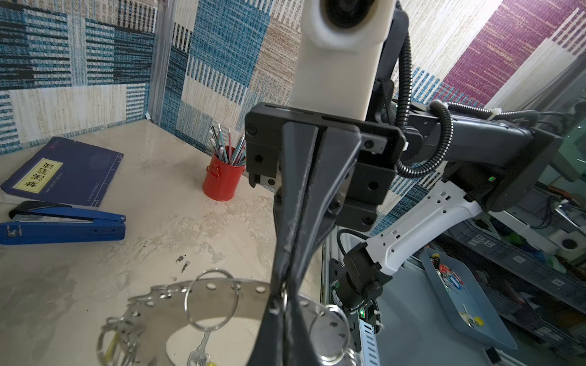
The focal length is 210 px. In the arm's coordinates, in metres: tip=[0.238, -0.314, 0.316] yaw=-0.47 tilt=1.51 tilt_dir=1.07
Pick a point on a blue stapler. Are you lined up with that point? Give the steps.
Blue stapler: pixel (43, 223)
Going straight down, the gripper lands at: (279, 295)
Gap right in the image ≈ -0.286 m
Gap up in the image ≈ 0.189 m
Image right, in the arm's axes = (cos(yaw), sin(yaw)) = (cos(-0.47), sin(-0.47)) = (0.892, -0.453)
Image up, in the arm's axes = (-sin(yaw), cos(yaw)) = (0.453, 0.892)
Move = gap right × image right + gap up × image up = -0.286 × (0.892, -0.453) + 0.189 × (0.453, 0.892) = (-0.169, 0.298) m
Target = tip + move = (0.238, -0.314) + (-0.169, 0.298) = (0.069, -0.016) m
Distance to move = √((-0.169)² + 0.298²) = 0.343 m
Lined up (within 0.02 m)? 0.343 ≥ 0.02, so no
